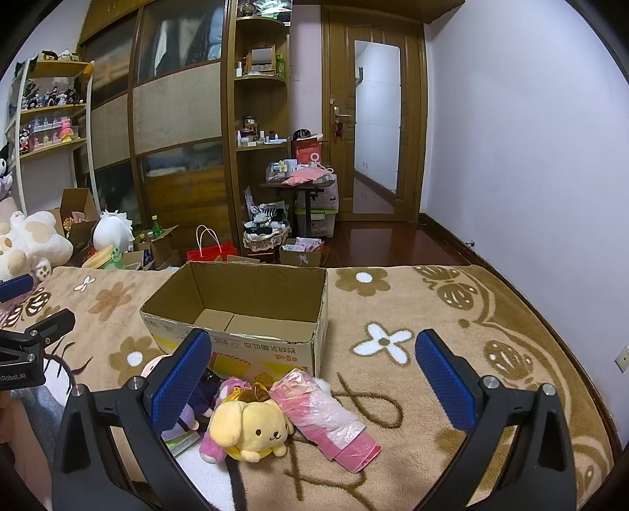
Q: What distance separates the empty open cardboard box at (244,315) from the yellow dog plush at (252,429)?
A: 26.3 cm.
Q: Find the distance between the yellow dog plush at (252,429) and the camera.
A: 17.6 cm.
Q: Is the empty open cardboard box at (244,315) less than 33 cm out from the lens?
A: No.
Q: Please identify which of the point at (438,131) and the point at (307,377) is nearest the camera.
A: The point at (307,377).
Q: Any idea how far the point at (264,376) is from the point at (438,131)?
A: 218.6 cm.
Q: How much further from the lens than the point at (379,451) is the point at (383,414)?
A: 4.3 cm.
